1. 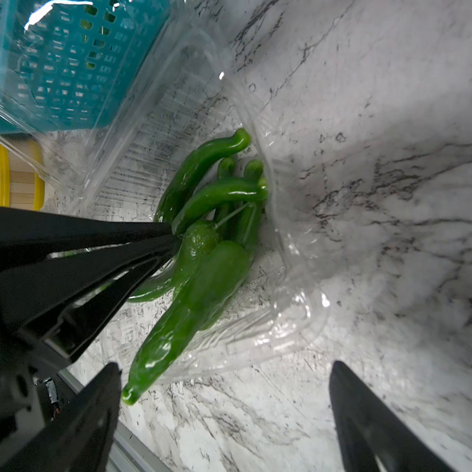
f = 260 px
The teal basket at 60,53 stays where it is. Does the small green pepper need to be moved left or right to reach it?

left

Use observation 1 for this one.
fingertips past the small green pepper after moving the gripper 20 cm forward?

yes

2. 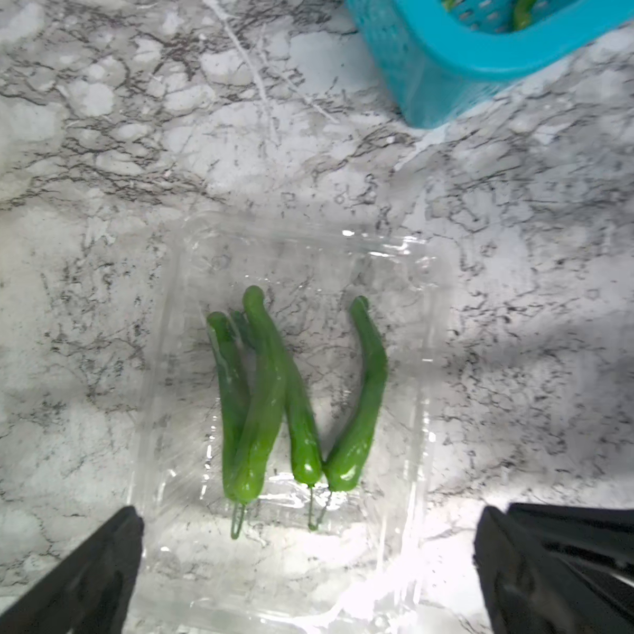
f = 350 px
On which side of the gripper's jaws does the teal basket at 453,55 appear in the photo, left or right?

right

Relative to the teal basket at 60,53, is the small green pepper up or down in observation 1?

down

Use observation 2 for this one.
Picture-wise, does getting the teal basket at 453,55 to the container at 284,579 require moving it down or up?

down

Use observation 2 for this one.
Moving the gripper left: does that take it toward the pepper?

yes

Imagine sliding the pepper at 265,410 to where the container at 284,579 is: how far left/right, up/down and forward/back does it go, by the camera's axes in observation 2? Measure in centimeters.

0.8 right; 9.9 down; 2.5 forward

